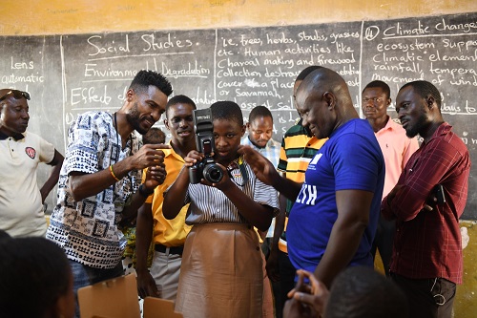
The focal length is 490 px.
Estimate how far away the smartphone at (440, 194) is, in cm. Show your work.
Edge pixels: (437, 184), (441, 204)
Actual span across the line of sight ~ 9.2 cm
Span in pixels = sqrt((441 - 437)**2 + (204 - 184)**2) = 20 px
Distance from the camera = focal length * actual span / span in pixels = 490 * 9.2 / 20 = 225.4 cm
